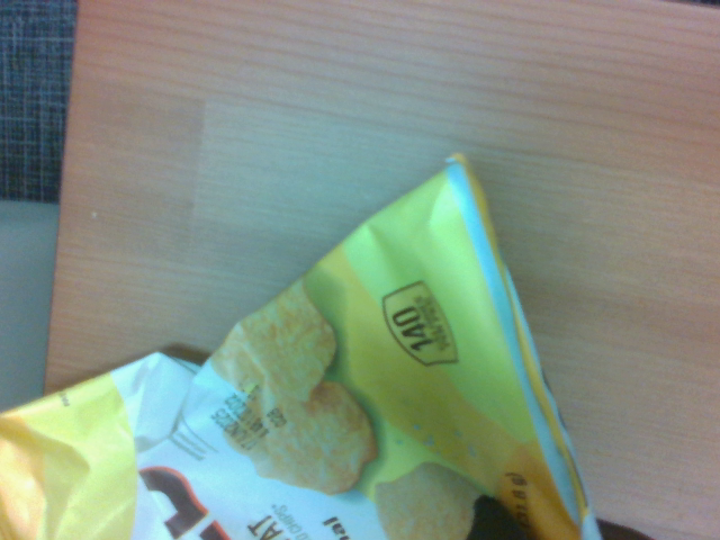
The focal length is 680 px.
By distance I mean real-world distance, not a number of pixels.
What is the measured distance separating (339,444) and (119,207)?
0.269 ft

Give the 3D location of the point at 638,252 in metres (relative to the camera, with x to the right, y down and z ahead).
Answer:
(0.067, -0.003, 0.167)

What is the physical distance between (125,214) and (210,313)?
33 mm

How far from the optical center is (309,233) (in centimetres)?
17.5

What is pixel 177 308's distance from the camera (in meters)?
0.18

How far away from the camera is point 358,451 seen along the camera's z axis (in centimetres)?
16.3

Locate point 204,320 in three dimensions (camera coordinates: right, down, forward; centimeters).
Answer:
(-4.2, 1.5, 18.0)

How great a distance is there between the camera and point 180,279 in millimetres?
179

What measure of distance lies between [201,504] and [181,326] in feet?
0.15

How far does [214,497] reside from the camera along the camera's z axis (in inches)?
6.71

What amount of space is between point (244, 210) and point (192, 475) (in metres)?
0.07

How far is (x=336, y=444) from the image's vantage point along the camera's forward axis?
0.16 metres

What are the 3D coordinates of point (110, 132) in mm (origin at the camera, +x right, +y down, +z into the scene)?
(-64, -33, 175)

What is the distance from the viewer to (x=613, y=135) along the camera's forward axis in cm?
16.4

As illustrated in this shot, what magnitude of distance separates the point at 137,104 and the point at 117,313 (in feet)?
0.18

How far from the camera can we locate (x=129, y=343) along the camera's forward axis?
0.18 meters

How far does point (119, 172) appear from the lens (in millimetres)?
175

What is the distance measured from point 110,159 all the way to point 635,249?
0.13 m
